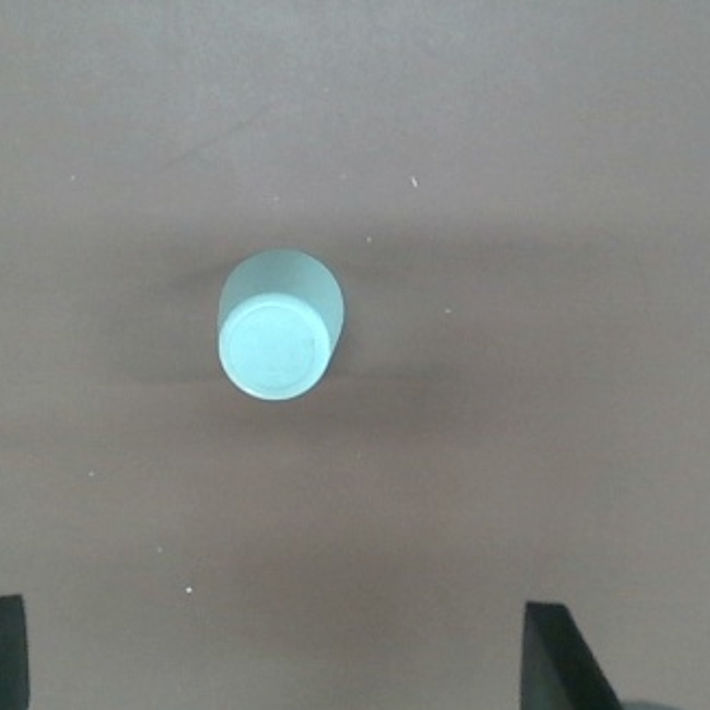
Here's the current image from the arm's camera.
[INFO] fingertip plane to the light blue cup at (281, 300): 10.3in
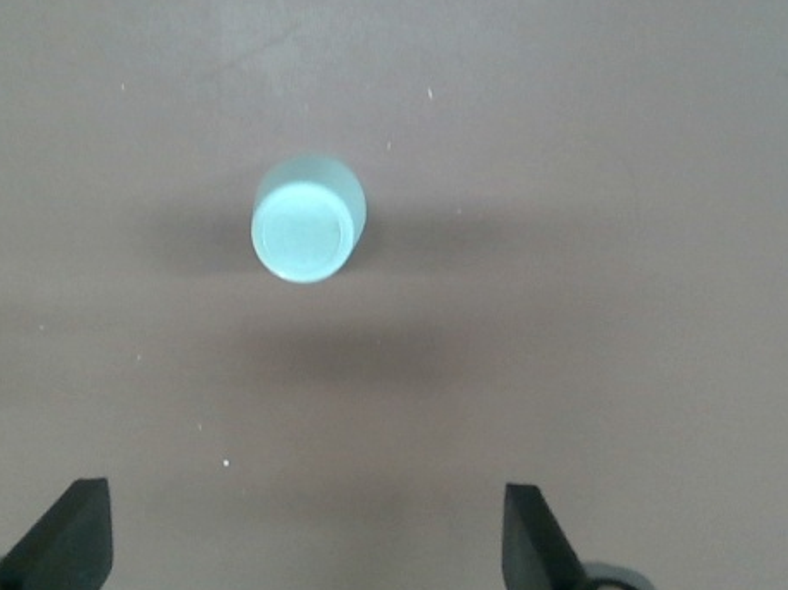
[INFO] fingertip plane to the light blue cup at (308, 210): 8.1in
